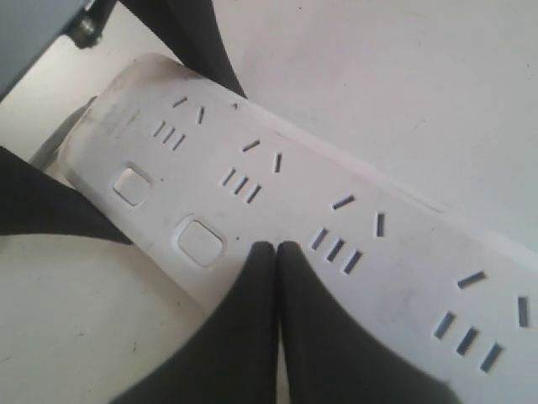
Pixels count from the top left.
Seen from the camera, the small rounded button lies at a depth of 0.130m.
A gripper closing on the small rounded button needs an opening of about 0.010m.
